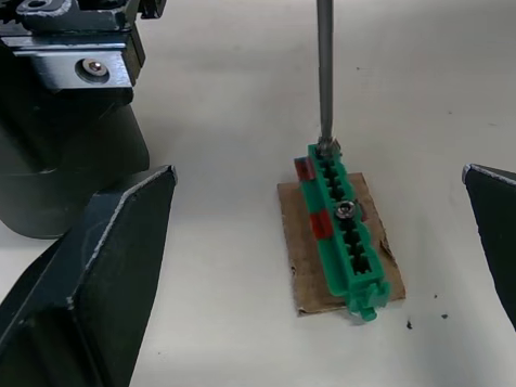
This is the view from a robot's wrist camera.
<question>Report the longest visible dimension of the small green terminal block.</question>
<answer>48 millimeters.</answer>
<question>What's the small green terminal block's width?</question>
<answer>13 millimeters.</answer>
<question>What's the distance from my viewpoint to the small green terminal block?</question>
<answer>100 millimeters.</answer>
